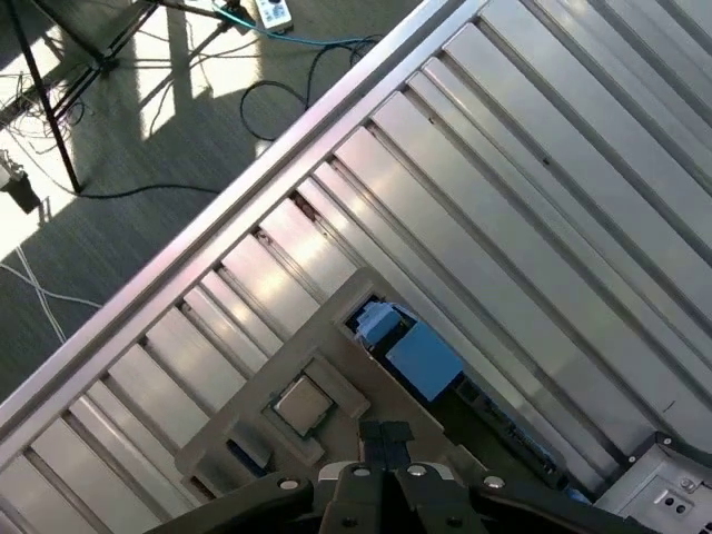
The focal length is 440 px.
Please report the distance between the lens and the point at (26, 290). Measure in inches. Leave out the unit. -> 45.9
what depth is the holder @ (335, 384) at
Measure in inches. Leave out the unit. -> 12.6
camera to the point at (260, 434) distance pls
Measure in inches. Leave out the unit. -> 12.7
